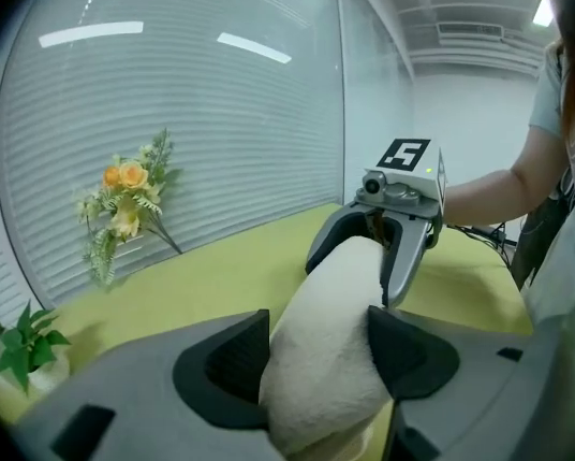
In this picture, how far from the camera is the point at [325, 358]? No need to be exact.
6 cm
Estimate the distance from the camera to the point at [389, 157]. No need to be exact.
16 cm
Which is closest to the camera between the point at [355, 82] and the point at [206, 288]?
the point at [206, 288]
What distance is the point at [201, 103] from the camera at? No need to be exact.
29 cm
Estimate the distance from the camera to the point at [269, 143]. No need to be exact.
44 cm
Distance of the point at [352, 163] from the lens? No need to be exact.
74 cm
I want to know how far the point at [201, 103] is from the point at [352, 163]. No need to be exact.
69 cm
